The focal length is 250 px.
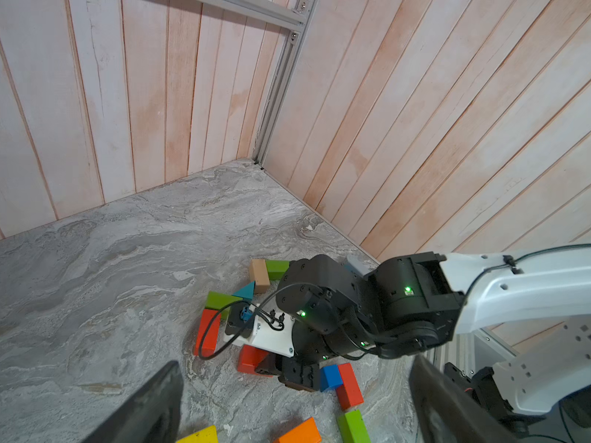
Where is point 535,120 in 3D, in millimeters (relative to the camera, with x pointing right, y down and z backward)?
(495, -196, -514)

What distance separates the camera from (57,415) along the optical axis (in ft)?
0.934

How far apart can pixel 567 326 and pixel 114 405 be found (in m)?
0.602

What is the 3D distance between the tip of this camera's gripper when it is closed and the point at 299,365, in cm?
25.6

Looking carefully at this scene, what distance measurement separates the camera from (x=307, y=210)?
2.469 feet

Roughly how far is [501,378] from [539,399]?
4.9 cm

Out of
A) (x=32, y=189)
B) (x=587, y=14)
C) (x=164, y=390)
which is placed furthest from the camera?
(x=587, y=14)

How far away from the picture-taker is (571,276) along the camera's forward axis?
219mm

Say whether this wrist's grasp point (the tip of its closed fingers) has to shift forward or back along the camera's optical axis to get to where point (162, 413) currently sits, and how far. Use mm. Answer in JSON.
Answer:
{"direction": "back", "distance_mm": 17}

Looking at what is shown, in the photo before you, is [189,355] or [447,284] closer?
[447,284]

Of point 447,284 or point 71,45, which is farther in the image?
point 71,45

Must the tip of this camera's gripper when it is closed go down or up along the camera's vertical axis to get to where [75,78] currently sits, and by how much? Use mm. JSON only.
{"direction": "up", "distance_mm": 243}

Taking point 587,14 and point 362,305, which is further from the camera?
point 587,14

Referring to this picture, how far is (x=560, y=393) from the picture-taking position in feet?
1.133

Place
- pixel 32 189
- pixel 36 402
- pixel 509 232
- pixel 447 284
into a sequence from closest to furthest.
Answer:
pixel 447 284, pixel 36 402, pixel 32 189, pixel 509 232

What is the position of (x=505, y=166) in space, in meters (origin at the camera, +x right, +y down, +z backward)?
(0.478, -0.117, -0.564)

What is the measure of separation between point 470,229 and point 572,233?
7.40 inches

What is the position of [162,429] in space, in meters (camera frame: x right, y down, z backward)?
(-0.043, 0.063, -0.079)

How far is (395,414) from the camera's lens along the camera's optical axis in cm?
44.4

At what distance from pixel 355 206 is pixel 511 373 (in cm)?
49.6

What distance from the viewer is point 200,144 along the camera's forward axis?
2.046 ft

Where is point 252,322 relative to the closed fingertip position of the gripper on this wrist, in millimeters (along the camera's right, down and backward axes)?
(-52, 61, -200)

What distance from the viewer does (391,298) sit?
0.246 metres

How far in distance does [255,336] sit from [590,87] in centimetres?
71.8

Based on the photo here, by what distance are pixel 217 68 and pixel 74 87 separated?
268 mm

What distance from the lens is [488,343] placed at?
67.2cm

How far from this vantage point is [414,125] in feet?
2.040
